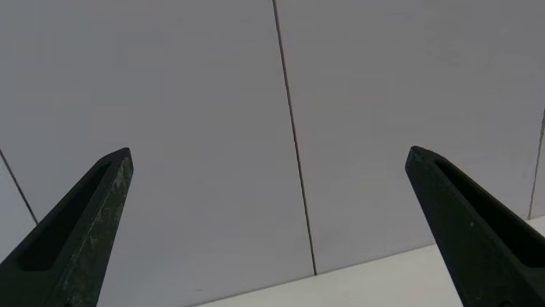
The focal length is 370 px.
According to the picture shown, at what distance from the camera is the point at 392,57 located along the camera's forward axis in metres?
0.538

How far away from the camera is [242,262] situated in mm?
626

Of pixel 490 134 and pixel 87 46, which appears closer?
pixel 87 46

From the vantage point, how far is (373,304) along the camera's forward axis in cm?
59.2

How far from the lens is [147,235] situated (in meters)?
0.566

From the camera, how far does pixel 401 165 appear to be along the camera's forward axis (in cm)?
61.2

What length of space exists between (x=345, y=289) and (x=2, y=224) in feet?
1.772

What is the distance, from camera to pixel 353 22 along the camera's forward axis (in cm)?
50.6

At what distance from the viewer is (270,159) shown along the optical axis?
1.839ft

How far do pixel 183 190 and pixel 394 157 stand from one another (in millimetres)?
331

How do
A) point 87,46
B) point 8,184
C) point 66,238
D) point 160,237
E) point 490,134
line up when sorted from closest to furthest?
1. point 66,238
2. point 87,46
3. point 8,184
4. point 160,237
5. point 490,134

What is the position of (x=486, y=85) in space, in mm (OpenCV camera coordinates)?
(316, -100, 586)

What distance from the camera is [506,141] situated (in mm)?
636

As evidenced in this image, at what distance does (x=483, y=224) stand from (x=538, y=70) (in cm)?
62.7

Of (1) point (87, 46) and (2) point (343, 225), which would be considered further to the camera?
(2) point (343, 225)

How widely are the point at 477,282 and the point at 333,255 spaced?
59.1 cm

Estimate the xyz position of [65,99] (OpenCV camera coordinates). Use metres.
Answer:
(-0.268, -0.070, 0.462)

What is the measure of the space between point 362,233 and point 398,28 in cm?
33.0

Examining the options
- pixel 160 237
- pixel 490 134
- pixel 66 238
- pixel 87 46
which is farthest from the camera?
pixel 490 134

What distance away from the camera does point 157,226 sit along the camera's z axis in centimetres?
56.3

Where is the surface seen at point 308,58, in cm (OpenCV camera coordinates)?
(4.7, -12.6, 51.2)

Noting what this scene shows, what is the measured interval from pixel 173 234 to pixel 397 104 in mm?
392

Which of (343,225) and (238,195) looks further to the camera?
(343,225)
